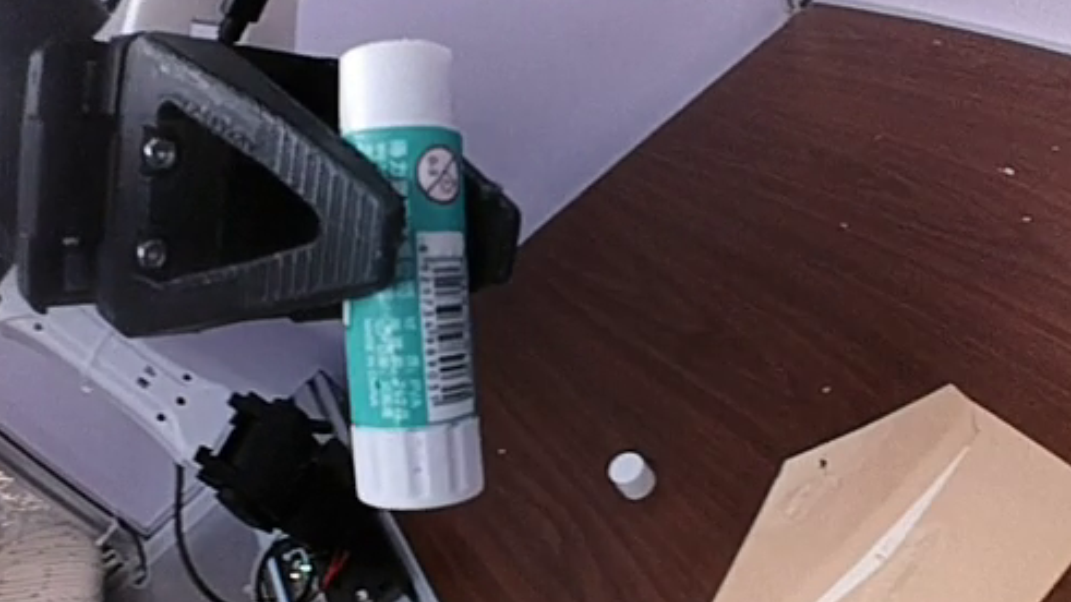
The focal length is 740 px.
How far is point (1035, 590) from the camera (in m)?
0.302
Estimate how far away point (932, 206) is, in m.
0.503
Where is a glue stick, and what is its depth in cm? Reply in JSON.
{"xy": [415, 432], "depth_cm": 12.4}
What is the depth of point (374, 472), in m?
0.127
